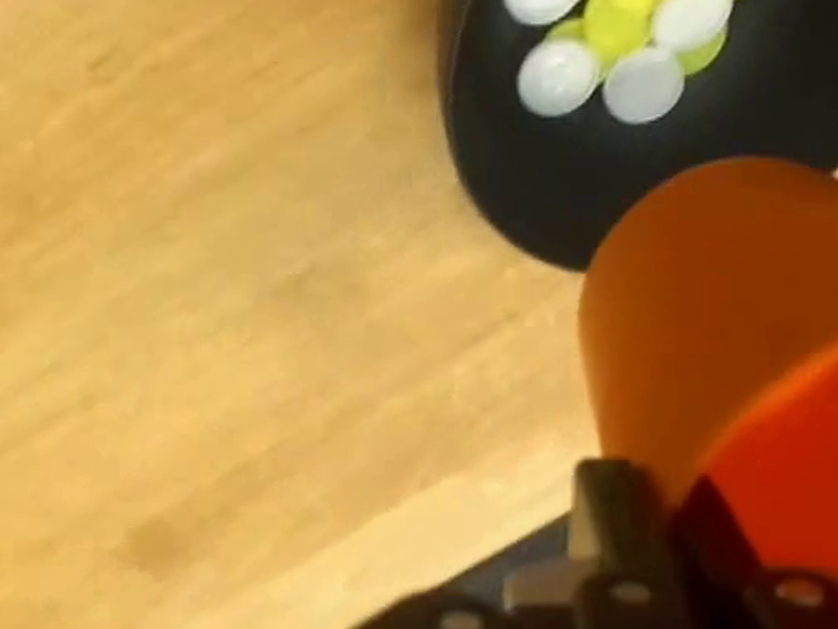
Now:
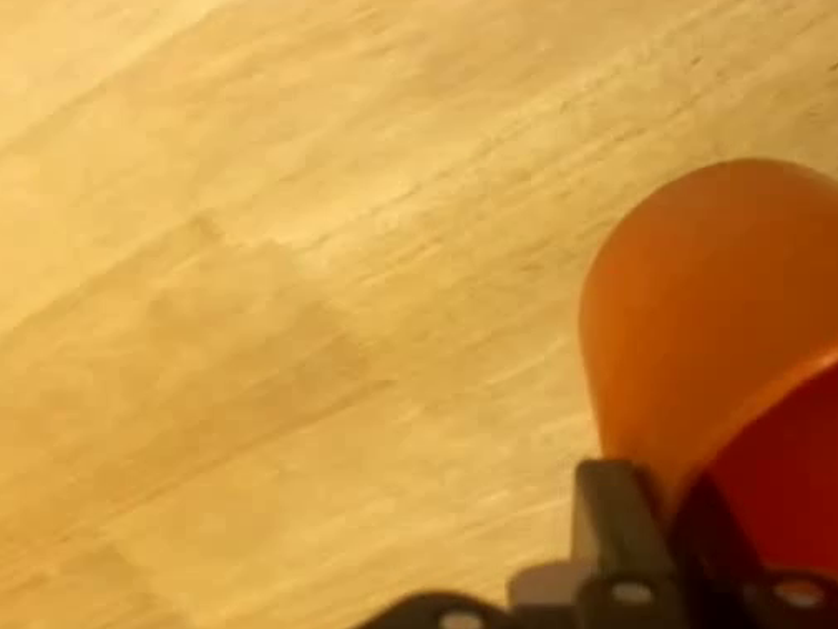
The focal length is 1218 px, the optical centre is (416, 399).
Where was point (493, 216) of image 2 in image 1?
out of view
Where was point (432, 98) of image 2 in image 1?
out of view
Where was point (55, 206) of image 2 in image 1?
out of view
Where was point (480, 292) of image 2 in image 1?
out of view
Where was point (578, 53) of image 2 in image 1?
out of view
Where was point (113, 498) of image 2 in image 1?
out of view
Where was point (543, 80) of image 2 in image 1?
out of view
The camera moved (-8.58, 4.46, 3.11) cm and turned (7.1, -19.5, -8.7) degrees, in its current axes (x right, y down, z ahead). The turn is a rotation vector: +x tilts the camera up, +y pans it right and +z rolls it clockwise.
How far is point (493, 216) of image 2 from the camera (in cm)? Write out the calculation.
In image 1: out of view, so can't triangulate
Depth by eye ≈ 43.3 cm
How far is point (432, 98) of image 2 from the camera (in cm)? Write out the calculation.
In image 1: out of view, so can't triangulate
Depth by eye ≈ 40.9 cm
